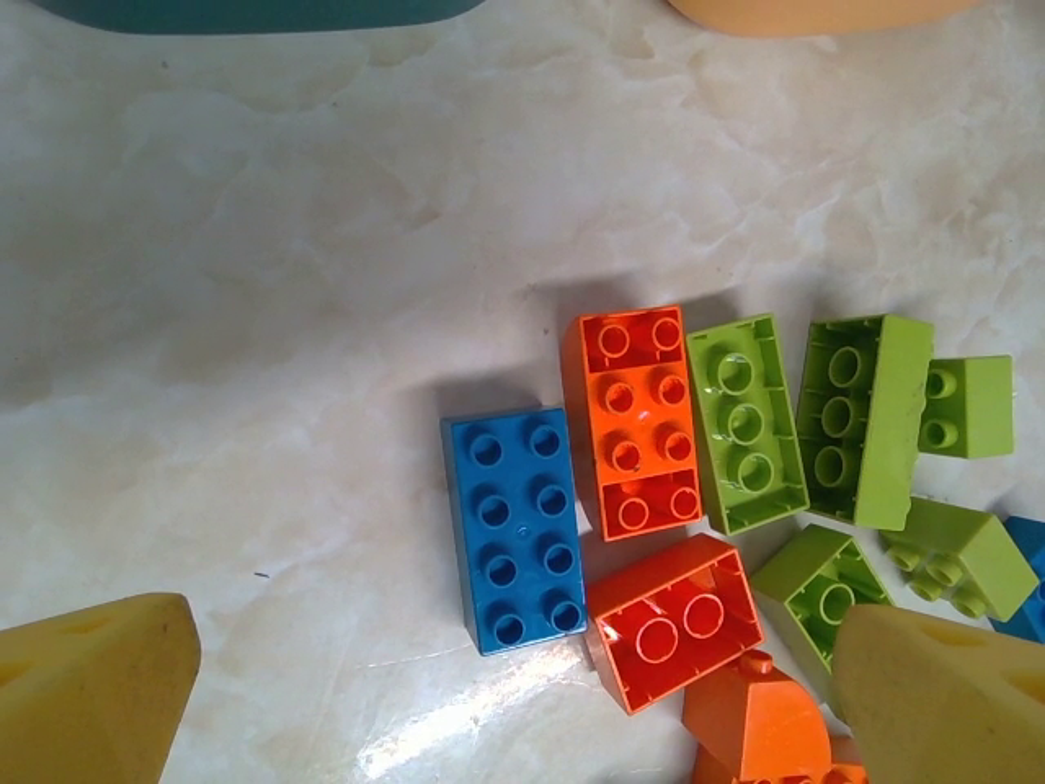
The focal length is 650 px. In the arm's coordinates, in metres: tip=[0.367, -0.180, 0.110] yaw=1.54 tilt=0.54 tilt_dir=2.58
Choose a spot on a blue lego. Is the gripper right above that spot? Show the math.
Blue lego: pixel (510, 474)
Spot straight below the gripper: (419, 518)
Gap right in the image ~ 0.021 m
Gap up in the image ~ 0.015 m
Image right, in the arm's axes = (cos(yaw), sin(yaw)) = (cos(1.54), sin(1.54)) = (0.031, 1.000)
Image up, in the arm's axes = (-sin(yaw), cos(yaw)) = (-1.000, 0.031)
Move = gap right * image right + gap up * image up = 0.021 * (0.031, 1.000) + 0.015 * (-1.000, 0.031) = (-0.014, 0.021) m
Goal = tip + move = (0.367, -0.180) + (-0.014, 0.021) = (0.353, -0.159) m
Length of the move = sqrt((-0.014)**2 + 0.021**2) = 0.025 m
Lined up (within 0.02 m)? 0.025 >= 0.02, so no
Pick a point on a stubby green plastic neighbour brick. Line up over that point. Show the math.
Stubby green plastic neighbour brick: pixel (753, 474)
Spot straight below the gripper: (419, 518)
Gap right in the image ~ 0.105 m
Gap up in the image ~ 0.012 m
Image right, in the arm's axes = (cos(yaw), sin(yaw)) = (cos(1.54), sin(1.54)) = (0.031, 1.000)
Image up, in the arm's axes = (-sin(yaw), cos(yaw)) = (-1.000, 0.031)
Move = gap right * image right + gap up * image up = 0.105 * (0.031, 1.000) + 0.012 * (-1.000, 0.031) = (-0.009, 0.105) m
Goal = tip + move = (0.367, -0.180) + (-0.009, 0.105) = (0.358, -0.075) m
Length of the move = sqrt((-0.009)**2 + 0.105**2) = 0.105 m
Already lined up (within 0.02 m)? 0.105 >= 0.02, so no
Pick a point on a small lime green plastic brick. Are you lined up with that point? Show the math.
Small lime green plastic brick: pixel (956, 554)
Spot straight below the gripper: (419, 518)
Gap right in the image ~ 0.163 m
Gap up in the image ~ -0.012 m
Image right, in the arm's axes = (cos(yaw), sin(yaw)) = (cos(1.54), sin(1.54)) = (0.031, 1.000)
Image up, in the arm's axes = (-sin(yaw), cos(yaw)) = (-1.000, 0.031)
Move = gap right * image right + gap up * image up = 0.163 * (0.031, 1.000) + (-0.012) * (-1.000, 0.031) = (0.017, 0.163) m
Goal = tip + move = (0.367, -0.180) + (0.017, 0.163) = (0.384, -0.017) m
Length of the move = sqrt(0.017**2 + 0.163**2) = 0.164 m
Lined up (within 0.02 m)? 0.164 >= 0.02, so no
